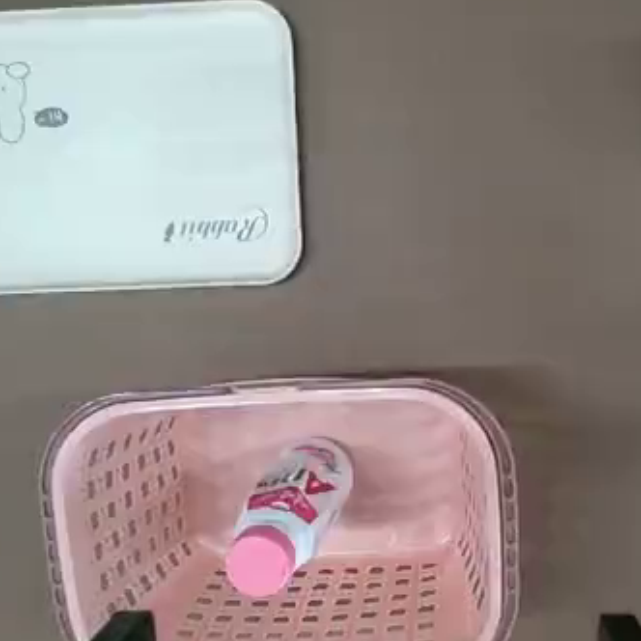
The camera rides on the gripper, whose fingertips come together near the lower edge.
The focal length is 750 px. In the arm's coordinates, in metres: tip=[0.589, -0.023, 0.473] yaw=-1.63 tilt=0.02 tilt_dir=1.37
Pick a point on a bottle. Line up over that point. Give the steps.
Bottle: pixel (284, 516)
Where the gripper would land: (428, 404)
Offset right in the picture ~ -0.090 m
Offset up in the picture ~ -0.071 m
Picture right, in the arm's axes = (cos(yaw), sin(yaw)) = (cos(-1.63), sin(-1.63)) = (-0.059, -0.998)
Picture up, in the arm's axes = (-sin(yaw), cos(yaw)) = (0.998, -0.059)
Move = offset right * picture right + offset up * picture up = -0.090 * (-0.059, -0.998) + (-0.071) * (0.998, -0.059) = (-0.066, 0.094) m
New position = tip + move = (0.589, -0.023) + (-0.066, 0.094) = (0.523, 0.071) m
Length of the move = sqrt((-0.066)**2 + 0.094**2) = 0.115 m
Lined up to begin with (within 0.02 m)? 0.115 >= 0.02, so no
